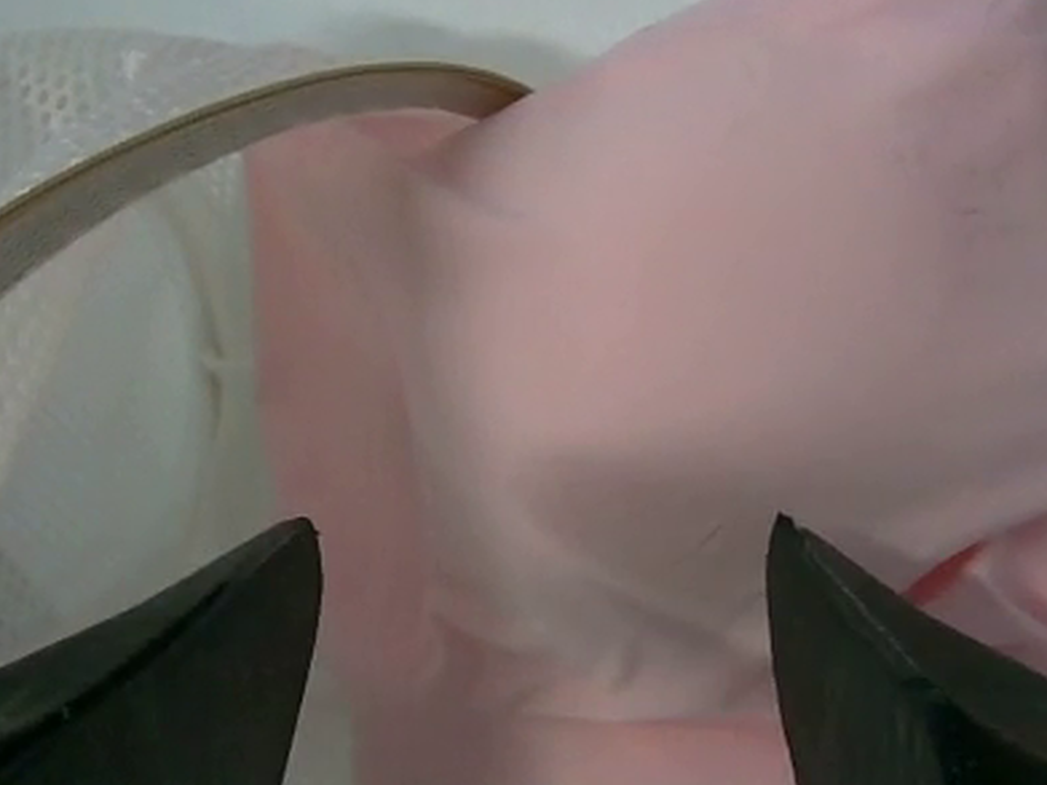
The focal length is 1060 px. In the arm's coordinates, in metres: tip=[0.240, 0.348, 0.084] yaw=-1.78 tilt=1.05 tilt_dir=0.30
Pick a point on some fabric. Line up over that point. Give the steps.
Fabric: at (783, 263)
Where the gripper would land: (666, 529)
Gap right in the image ≈ 0.021 m
Gap up in the image ≈ 0.041 m
Image right, in the arm's axes = (cos(yaw), sin(yaw)) = (cos(-1.78), sin(-1.78)) = (-0.208, -0.978)
Image up, in the arm's axes = (-sin(yaw), cos(yaw)) = (0.978, -0.208)
Move = gap right · image right + gap up · image up = 0.021 · (-0.208, -0.978) + 0.041 · (0.978, -0.208) = (0.036, -0.029) m
Target = tip + move = (0.240, 0.348) + (0.036, -0.029) = (0.276, 0.319) m
Distance to move = √(0.036² + (-0.029)²) = 0.046 m
Lined up before the move (within 0.02 m)? 0.046 ≥ 0.02, so no
